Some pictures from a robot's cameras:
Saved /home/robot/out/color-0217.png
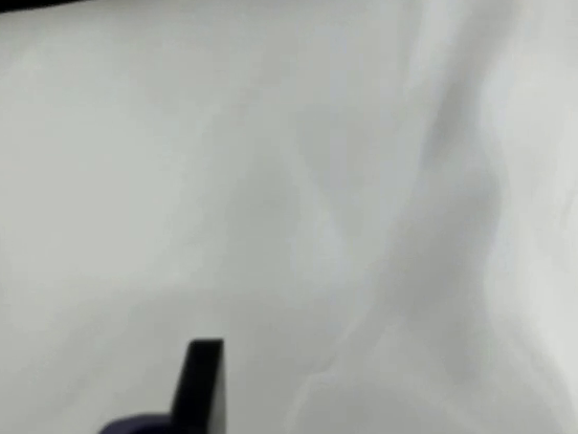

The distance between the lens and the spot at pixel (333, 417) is 36cm.
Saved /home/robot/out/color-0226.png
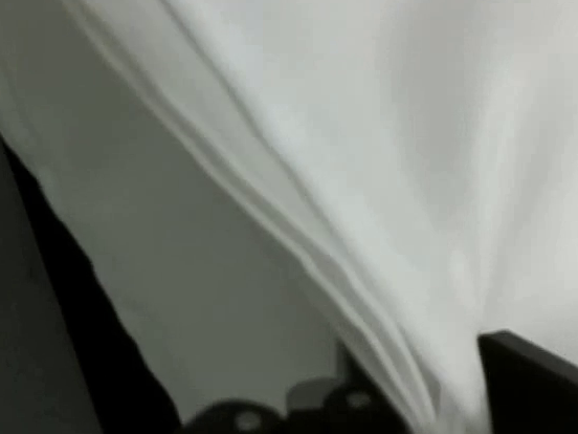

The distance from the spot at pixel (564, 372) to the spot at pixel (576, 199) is 7cm.
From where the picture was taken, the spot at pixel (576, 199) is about 20cm away.
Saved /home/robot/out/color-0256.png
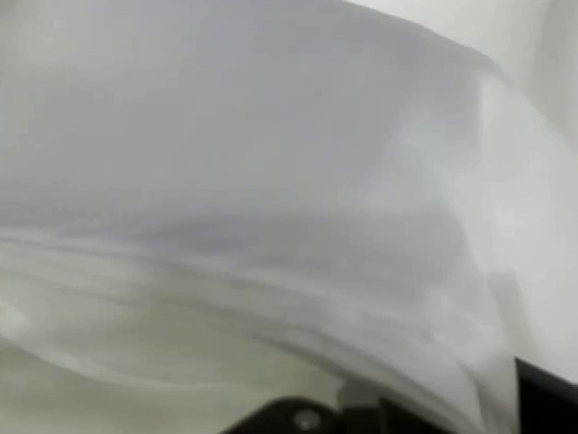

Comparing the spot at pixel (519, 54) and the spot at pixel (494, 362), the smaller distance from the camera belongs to the spot at pixel (494, 362).
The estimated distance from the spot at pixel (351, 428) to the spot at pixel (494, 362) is 3cm.
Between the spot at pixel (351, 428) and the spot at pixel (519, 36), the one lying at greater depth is the spot at pixel (519, 36).
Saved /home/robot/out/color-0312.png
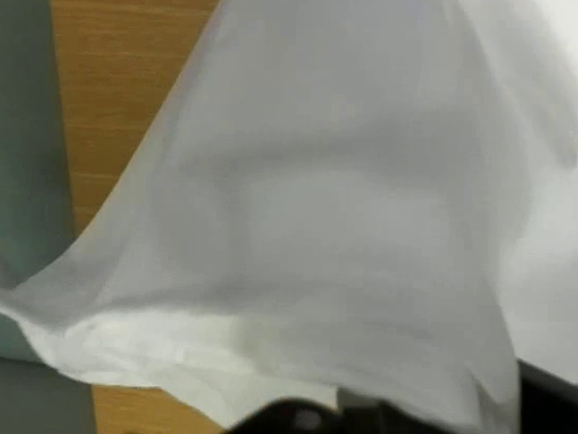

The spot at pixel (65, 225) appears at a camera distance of 91cm.
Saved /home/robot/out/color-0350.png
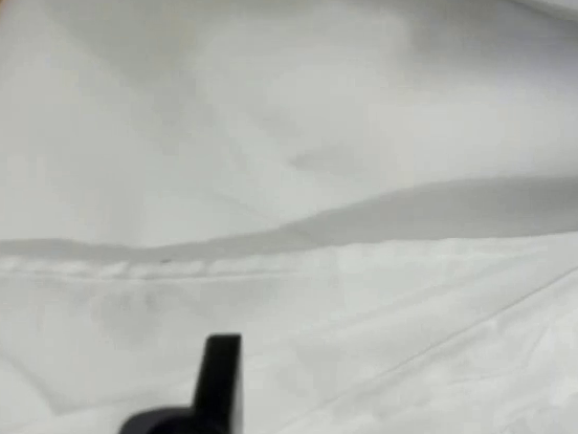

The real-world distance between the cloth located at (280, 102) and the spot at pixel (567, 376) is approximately 19cm.
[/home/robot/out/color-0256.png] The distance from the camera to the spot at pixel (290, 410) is 12cm.
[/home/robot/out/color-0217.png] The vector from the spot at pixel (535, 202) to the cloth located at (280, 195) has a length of 14cm.
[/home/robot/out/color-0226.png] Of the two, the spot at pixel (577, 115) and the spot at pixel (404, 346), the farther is the spot at pixel (577, 115).
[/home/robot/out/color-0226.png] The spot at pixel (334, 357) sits 15cm from the camera.
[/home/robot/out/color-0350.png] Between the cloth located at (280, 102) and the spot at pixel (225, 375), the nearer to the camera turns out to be the spot at pixel (225, 375).
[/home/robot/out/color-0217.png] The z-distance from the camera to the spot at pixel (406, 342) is 38cm.
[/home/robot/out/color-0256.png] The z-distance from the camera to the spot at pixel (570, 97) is 33cm.
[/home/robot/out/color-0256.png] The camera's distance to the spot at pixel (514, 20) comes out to 33cm.
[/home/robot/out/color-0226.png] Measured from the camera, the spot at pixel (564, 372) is 14cm away.
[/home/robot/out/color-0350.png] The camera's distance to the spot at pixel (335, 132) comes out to 36cm.
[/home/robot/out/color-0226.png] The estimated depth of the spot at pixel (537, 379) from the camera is 14cm.
